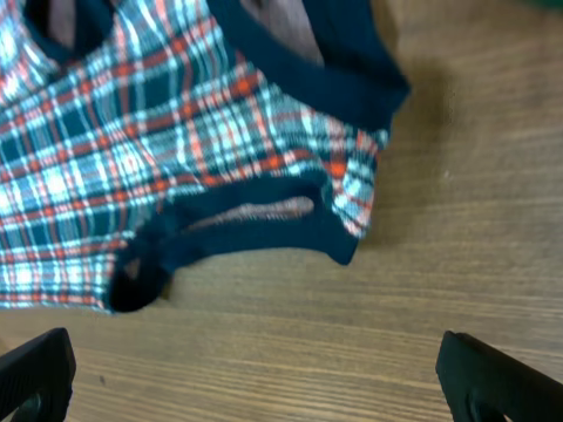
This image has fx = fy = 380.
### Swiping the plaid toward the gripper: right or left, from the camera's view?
Right

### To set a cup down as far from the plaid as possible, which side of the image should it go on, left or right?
Right

